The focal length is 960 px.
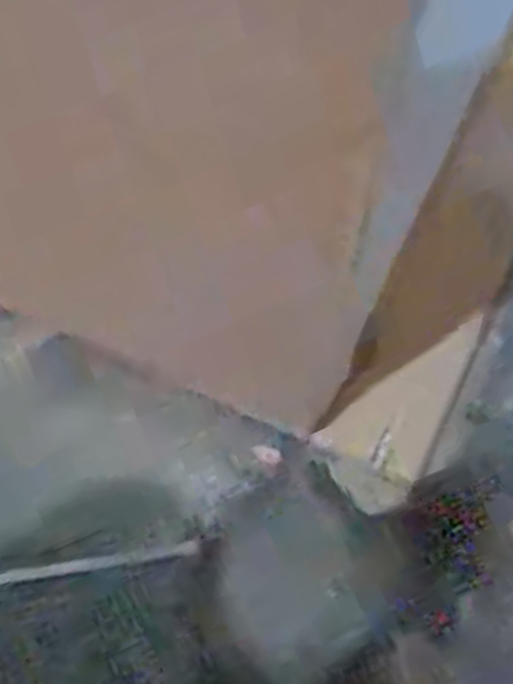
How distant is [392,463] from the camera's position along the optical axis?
23.73 inches

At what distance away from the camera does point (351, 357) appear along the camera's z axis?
62.5cm

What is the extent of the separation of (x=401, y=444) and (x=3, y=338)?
273mm

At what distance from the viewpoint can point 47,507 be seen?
2.035ft

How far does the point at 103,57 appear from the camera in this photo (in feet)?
2.032

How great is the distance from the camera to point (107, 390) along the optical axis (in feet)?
2.085

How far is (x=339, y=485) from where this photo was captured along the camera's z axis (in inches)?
23.69

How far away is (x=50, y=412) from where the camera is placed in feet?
2.094

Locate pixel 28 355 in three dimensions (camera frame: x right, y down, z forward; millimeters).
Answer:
(-154, 9, 642)

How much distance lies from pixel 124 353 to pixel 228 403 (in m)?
0.078

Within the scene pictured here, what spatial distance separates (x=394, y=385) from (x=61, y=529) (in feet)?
0.774

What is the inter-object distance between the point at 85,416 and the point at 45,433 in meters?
0.029

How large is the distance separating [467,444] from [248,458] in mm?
139

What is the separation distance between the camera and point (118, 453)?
62.6 cm

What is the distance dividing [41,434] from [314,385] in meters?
0.185

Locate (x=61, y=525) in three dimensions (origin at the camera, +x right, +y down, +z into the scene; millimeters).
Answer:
(-128, 120, 614)

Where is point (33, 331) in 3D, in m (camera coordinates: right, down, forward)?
(-0.150, -0.007, 0.642)

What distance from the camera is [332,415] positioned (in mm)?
613
